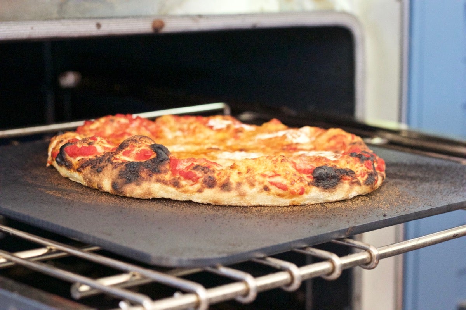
the pizza at 216,160 overall length (cm):
27.5
range to the pizza at 216,160 (cm):
80.0
